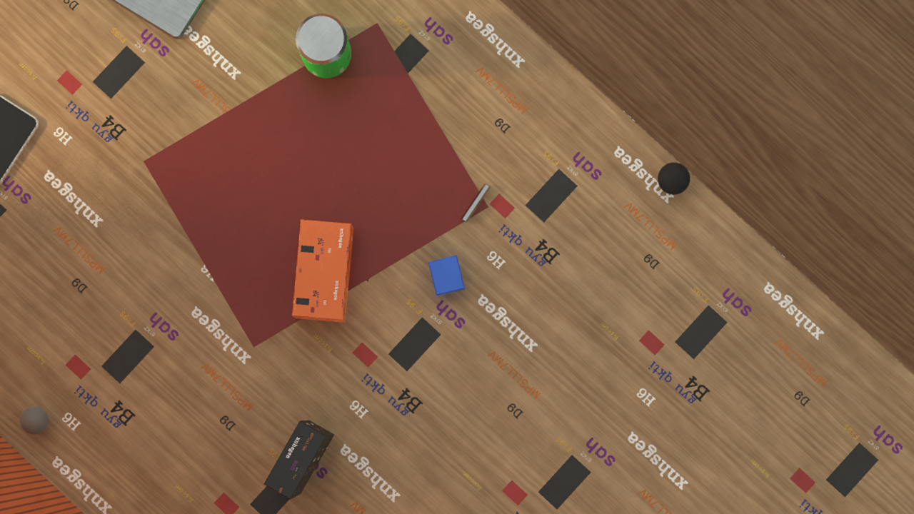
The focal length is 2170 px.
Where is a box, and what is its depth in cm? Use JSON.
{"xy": [323, 270], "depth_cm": 279.6}
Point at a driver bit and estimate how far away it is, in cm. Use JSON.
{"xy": [475, 203], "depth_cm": 286.8}
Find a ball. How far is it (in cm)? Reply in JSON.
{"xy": [34, 420], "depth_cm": 281.9}
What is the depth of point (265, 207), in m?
2.875
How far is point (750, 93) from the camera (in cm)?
359.5
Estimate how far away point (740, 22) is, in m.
3.604
